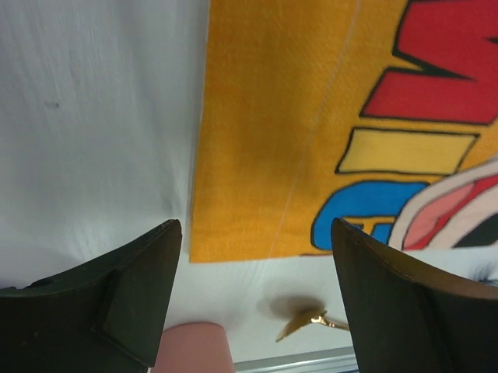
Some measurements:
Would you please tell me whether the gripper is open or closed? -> The gripper is open.
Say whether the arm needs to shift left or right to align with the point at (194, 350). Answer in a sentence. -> That's left.
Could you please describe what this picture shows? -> A close view from a gripper camera shows a flat orange item with red, yellow and blue printed shapes on a pale surface, with a pink object and a small gold-coloured object near the bottom.
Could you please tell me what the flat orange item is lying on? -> It is lying on a pale, whitish surface.
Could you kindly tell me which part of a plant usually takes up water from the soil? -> The roots usually take up water from the soil.
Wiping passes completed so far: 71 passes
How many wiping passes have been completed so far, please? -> 71 passes
